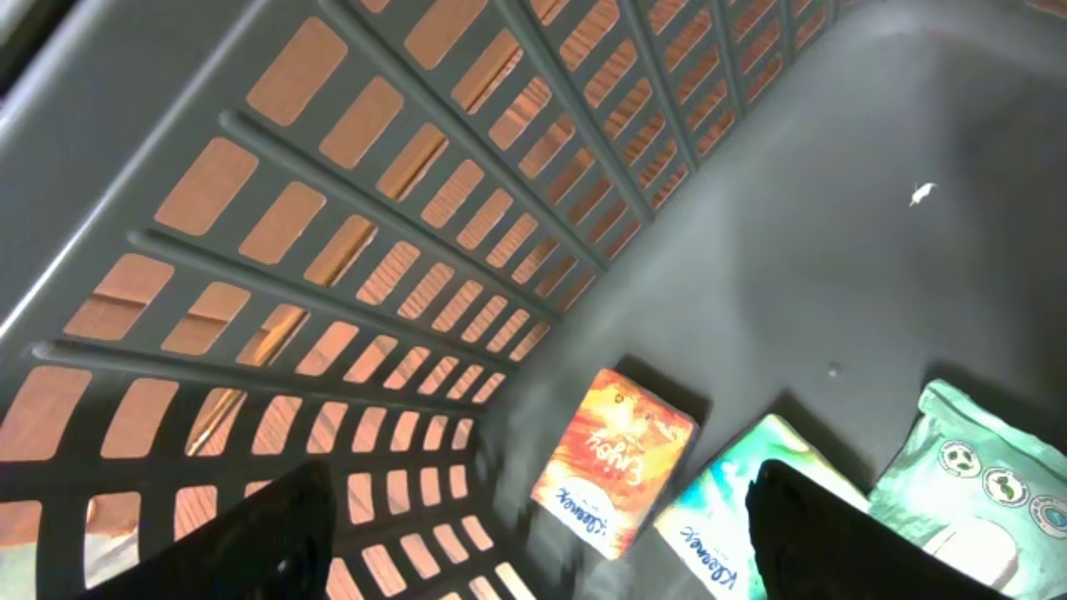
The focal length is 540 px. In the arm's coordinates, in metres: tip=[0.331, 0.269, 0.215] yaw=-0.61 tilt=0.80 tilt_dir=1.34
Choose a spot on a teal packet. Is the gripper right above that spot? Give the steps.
Teal packet: pixel (732, 499)
Where the gripper would land: (664, 469)
Gap right in the picture ≈ 0.028 m
Gap up in the picture ≈ -0.012 m
Picture right, in the arm's axes = (cos(yaw), sin(yaw)) = (cos(-0.61), sin(-0.61)) = (0.820, -0.573)
Picture up, in the arm's axes = (-sin(yaw), cos(yaw)) = (0.573, 0.820)
Move = gap right * picture right + gap up * picture up = 0.028 * (0.820, -0.573) + (-0.012) * (0.573, 0.820) = (0.016, -0.026) m
New position = tip + move = (0.331, 0.269) + (0.016, -0.026) = (0.347, 0.243) m
Length of the move = sqrt(0.016^2 + (-0.026)^2) = 0.031 m
Lined up (within 0.02 m)? 0.031 >= 0.02, so no
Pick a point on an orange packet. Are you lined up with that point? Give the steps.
Orange packet: pixel (616, 459)
Where the gripper would land: (664, 469)
Gap right in the picture ≈ -0.021 m
Gap up in the picture ≈ 0.005 m
Picture right, in the arm's axes = (cos(yaw), sin(yaw)) = (cos(-0.61), sin(-0.61)) = (0.820, -0.573)
Picture up, in the arm's axes = (-sin(yaw), cos(yaw)) = (0.573, 0.820)
Move = gap right * picture right + gap up * picture up = -0.021 * (0.820, -0.573) + 0.005 * (0.573, 0.820) = (-0.014, 0.016) m
New position = tip + move = (0.331, 0.269) + (-0.014, 0.016) = (0.317, 0.285) m
Length of the move = sqrt((-0.014)^2 + 0.016^2) = 0.021 m
Lined up (within 0.02 m)? 0.021 >= 0.02, so no
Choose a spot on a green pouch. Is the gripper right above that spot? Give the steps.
Green pouch: pixel (984, 484)
Where the gripper would land: (664, 469)
Gap right in the picture ≈ 0.117 m
Gap up in the picture ≈ -0.004 m
Picture right, in the arm's axes = (cos(yaw), sin(yaw)) = (cos(-0.61), sin(-0.61)) = (0.820, -0.573)
Picture up, in the arm's axes = (-sin(yaw), cos(yaw)) = (0.573, 0.820)
Move = gap right * picture right + gap up * picture up = 0.117 * (0.820, -0.573) + (-0.004) * (0.573, 0.820) = (0.094, -0.070) m
New position = tip + move = (0.331, 0.269) + (0.094, -0.070) = (0.425, 0.199) m
Length of the move = sqrt(0.094^2 + (-0.070)^2) = 0.117 m
Lined up (within 0.02 m)? 0.117 >= 0.02, so no
